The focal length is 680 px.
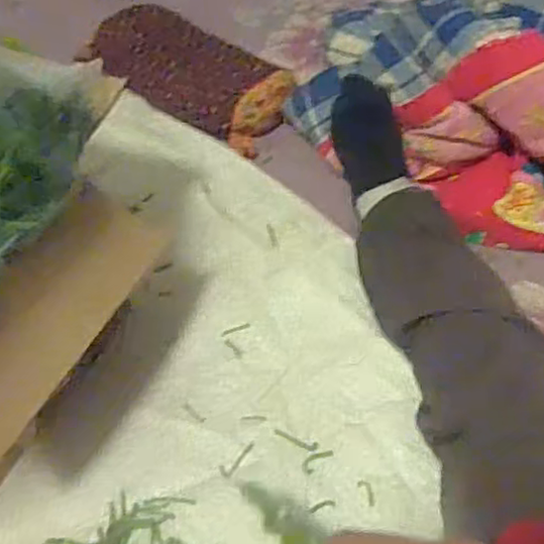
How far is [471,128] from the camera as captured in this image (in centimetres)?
69.9

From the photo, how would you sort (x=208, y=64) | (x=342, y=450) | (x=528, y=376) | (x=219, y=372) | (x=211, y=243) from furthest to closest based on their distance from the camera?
(x=208, y=64) → (x=211, y=243) → (x=219, y=372) → (x=342, y=450) → (x=528, y=376)

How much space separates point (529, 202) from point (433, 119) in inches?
5.22

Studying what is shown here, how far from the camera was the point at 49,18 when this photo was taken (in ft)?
3.80

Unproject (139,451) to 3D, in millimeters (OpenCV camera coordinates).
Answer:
(-116, 158, 612)

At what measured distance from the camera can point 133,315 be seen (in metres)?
0.69

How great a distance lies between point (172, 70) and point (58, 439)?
495 millimetres

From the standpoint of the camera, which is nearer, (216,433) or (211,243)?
(216,433)

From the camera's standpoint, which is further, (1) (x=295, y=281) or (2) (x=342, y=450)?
(1) (x=295, y=281)

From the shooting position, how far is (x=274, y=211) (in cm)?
75.7

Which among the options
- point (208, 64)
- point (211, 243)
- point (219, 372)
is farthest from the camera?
point (208, 64)

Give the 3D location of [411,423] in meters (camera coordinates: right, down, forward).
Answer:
(0.121, 0.131, 0.582)

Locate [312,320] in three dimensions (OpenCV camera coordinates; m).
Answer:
(0.040, 0.047, 0.663)

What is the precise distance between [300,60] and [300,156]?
0.14 m

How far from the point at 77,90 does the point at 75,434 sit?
0.30 metres

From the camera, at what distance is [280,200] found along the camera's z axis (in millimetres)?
763

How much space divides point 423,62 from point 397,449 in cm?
38.4

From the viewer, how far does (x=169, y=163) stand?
82.8 cm

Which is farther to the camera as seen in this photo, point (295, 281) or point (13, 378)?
point (295, 281)

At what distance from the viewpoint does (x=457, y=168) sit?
724mm

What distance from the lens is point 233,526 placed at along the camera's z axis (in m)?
0.56

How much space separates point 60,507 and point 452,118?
1.718 ft

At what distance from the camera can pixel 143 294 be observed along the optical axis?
27.61 inches
